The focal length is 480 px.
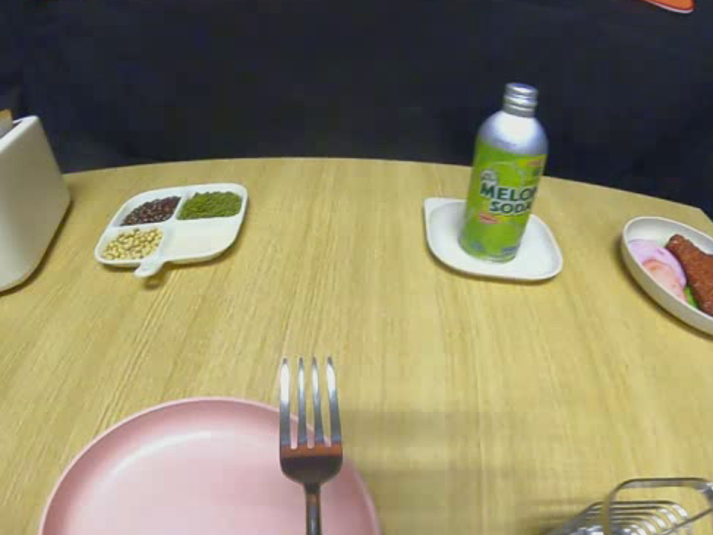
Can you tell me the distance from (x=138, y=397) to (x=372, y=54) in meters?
0.588

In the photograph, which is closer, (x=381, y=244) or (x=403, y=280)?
(x=403, y=280)

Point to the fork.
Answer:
(312, 441)

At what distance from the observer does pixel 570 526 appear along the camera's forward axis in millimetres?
191

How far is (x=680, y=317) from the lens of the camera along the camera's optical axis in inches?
15.39

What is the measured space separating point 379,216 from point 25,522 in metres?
0.465

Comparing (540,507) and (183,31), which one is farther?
(183,31)

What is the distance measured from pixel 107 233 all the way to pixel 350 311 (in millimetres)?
281

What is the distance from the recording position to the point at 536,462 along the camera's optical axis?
0.273 meters

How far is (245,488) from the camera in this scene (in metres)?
0.246

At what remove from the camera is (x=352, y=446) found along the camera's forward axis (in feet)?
0.928

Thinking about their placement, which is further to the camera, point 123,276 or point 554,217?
point 554,217

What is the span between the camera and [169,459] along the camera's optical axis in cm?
25.9

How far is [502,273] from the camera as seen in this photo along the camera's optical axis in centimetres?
43.3

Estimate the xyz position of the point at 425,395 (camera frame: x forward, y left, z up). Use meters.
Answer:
(0.321, -0.049, -0.100)

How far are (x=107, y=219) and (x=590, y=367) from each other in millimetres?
540

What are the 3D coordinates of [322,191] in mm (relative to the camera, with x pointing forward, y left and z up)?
(576, 39, 107)

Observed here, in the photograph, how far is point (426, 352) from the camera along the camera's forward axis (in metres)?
0.357

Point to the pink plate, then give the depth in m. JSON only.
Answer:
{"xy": [173, 529], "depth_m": 0.219}
